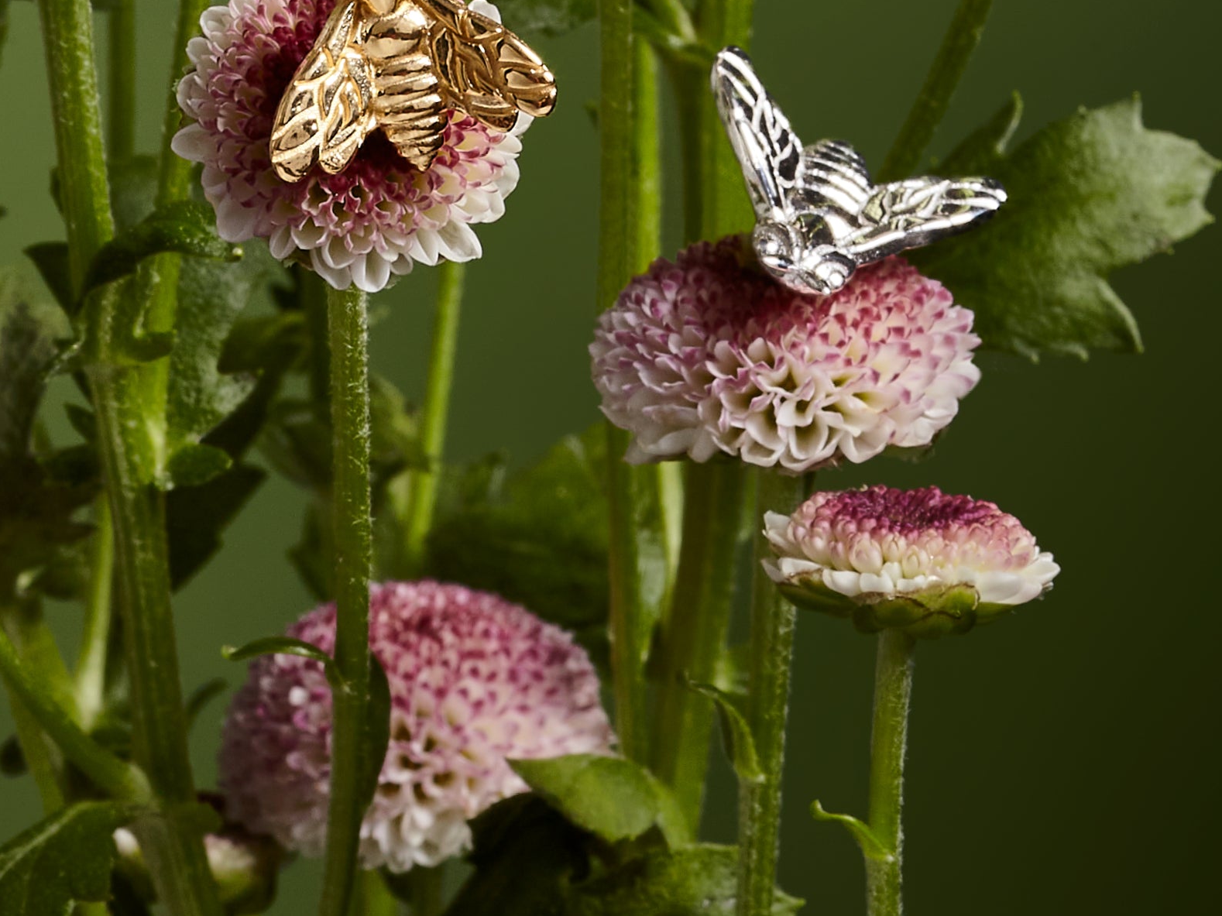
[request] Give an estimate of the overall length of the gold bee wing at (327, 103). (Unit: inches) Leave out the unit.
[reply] 0.4
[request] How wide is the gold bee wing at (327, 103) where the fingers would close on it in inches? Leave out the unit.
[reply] 0.2
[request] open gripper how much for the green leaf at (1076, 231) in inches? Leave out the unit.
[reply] 0.8
